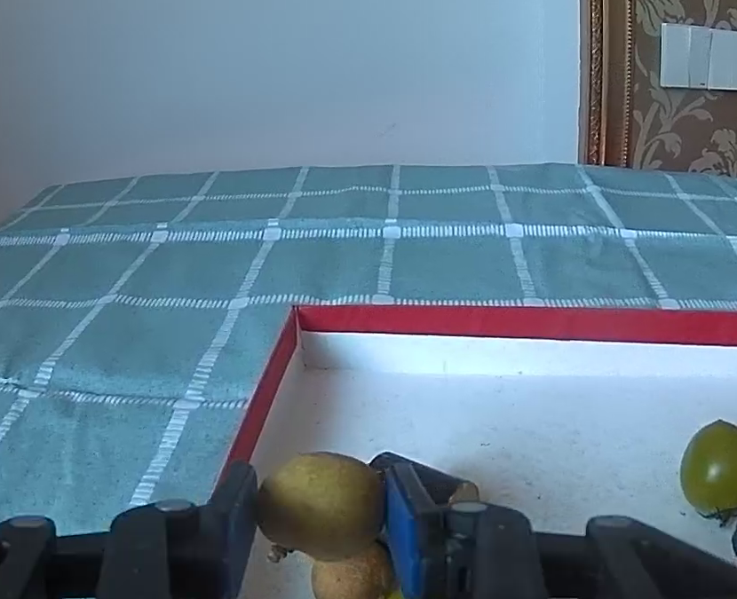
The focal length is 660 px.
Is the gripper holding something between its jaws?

Yes, it is.

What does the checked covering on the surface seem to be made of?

Fabric

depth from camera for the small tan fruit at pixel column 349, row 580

The depth is 19 cm.

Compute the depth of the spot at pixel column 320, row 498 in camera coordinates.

13 cm.

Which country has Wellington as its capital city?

Wellington is the capital of New Zealand.

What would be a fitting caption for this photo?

Robot gripper grasping a roundish fruit

